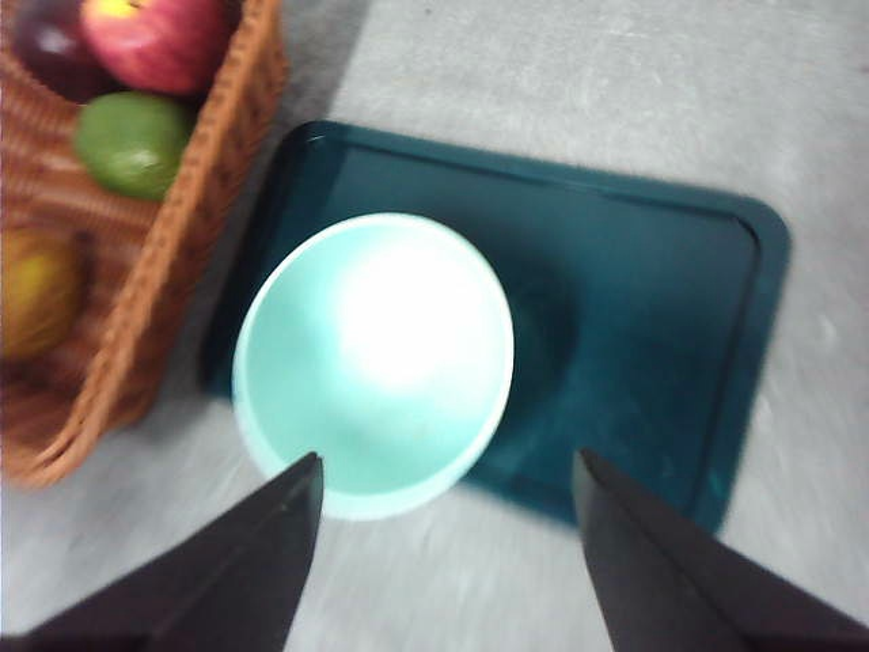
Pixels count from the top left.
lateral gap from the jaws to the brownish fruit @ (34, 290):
Left by 8.2 inches.
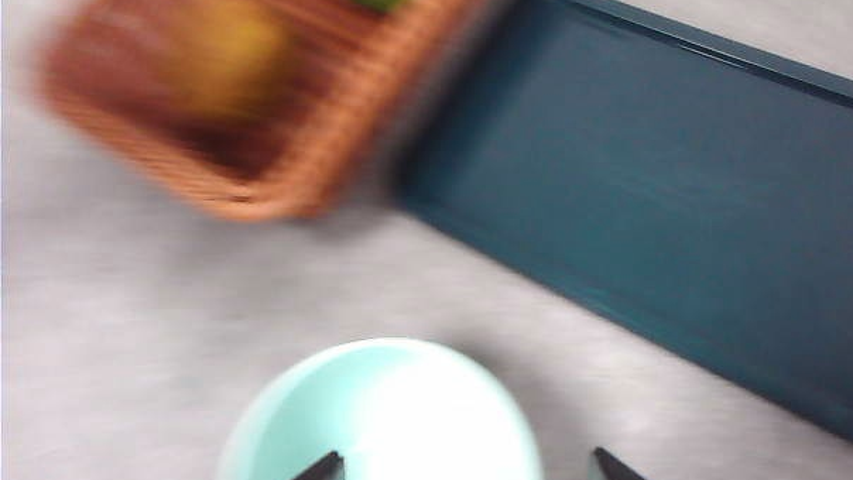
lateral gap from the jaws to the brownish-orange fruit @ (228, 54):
Left by 4.7 inches.
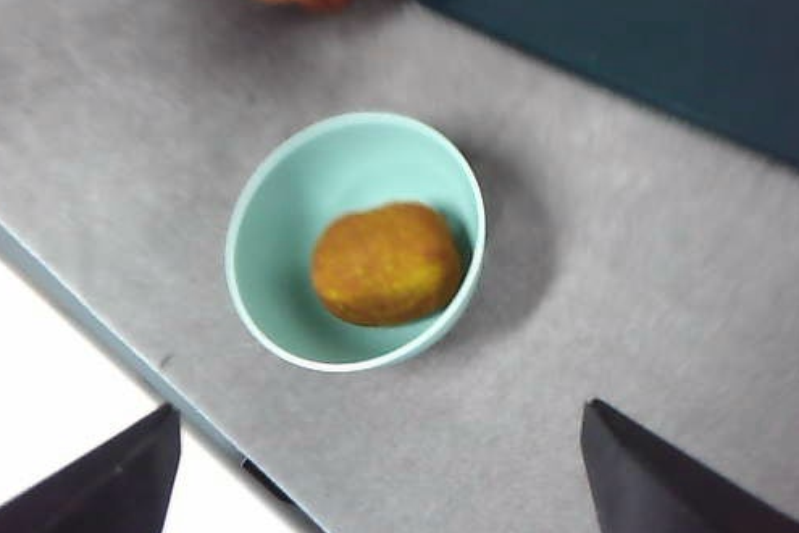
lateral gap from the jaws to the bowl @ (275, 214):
Left by 2.0 inches.
